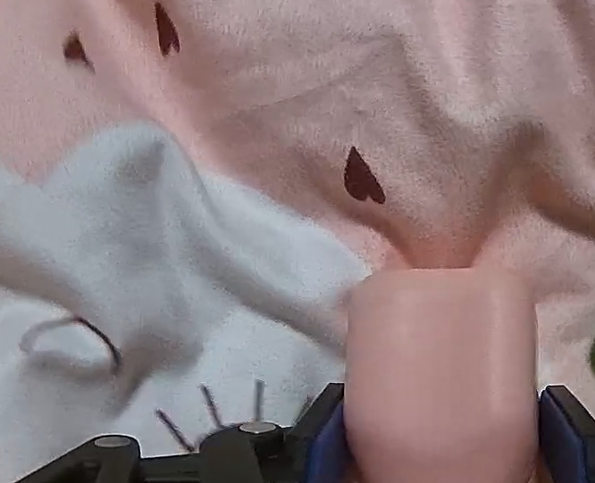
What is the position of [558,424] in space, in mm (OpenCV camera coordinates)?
(48, 35, 114)

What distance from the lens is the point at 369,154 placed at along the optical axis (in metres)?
0.156

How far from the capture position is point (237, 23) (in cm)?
16.0

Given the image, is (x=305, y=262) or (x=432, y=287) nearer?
(x=432, y=287)

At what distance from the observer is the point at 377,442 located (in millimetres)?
125

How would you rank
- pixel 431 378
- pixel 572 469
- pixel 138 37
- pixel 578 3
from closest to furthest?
pixel 572 469 → pixel 431 378 → pixel 578 3 → pixel 138 37

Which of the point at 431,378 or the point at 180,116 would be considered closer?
the point at 431,378

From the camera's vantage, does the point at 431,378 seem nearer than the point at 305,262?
Yes

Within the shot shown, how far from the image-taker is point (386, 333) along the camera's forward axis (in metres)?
0.129

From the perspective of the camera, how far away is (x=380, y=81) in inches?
6.03

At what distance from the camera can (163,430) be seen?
147 millimetres

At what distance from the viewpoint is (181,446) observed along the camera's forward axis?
0.482 feet

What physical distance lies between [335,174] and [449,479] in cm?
7.6

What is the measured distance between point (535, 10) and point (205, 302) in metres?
0.107

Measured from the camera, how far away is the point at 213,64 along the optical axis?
0.164m

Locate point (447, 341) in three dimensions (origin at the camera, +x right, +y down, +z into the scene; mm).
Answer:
(28, 19, 124)

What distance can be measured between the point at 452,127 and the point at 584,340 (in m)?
0.060

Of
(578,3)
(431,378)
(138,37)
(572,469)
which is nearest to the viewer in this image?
(572,469)

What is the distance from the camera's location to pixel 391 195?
0.514 ft

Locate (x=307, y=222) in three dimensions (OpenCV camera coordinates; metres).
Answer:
(0.002, -0.005, 0.162)

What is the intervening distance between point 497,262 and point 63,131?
0.107 m

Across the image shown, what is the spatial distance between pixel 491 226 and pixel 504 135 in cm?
2.3

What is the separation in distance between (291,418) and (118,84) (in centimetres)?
9.2
